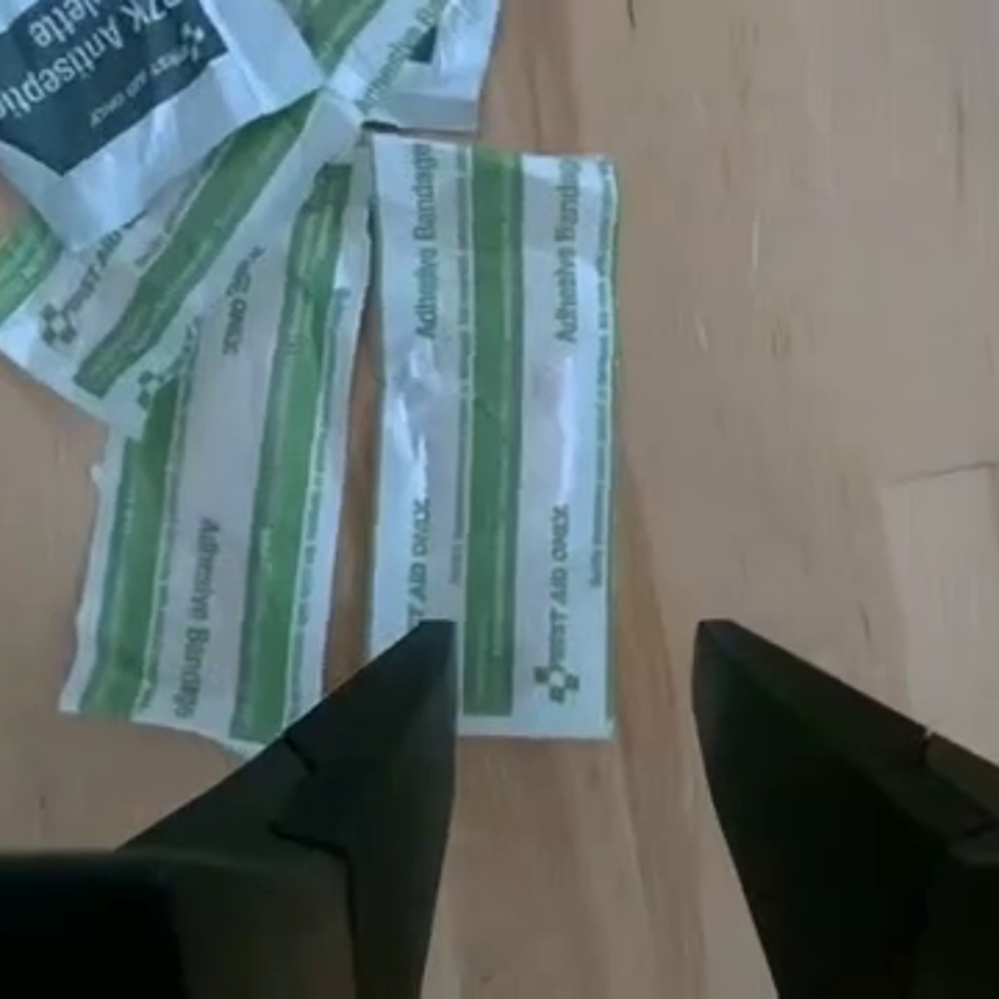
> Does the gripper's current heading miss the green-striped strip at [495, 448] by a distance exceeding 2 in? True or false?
False.
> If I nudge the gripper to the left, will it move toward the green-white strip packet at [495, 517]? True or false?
True.
